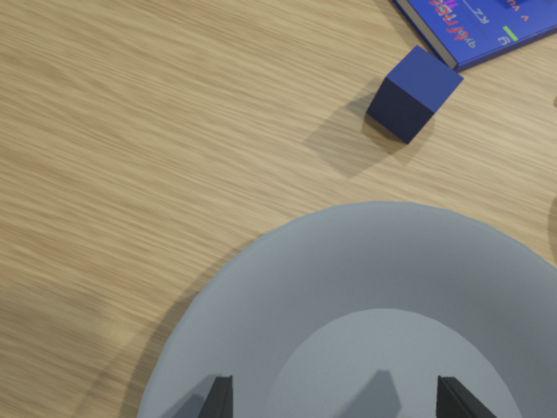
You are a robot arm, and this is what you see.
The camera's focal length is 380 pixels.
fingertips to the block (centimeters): 13.0
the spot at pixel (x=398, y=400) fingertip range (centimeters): 3.5
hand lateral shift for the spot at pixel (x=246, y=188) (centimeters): left by 3.3
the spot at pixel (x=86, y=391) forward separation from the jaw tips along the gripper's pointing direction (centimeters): 1.1
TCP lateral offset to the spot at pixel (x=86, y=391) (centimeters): left by 8.9
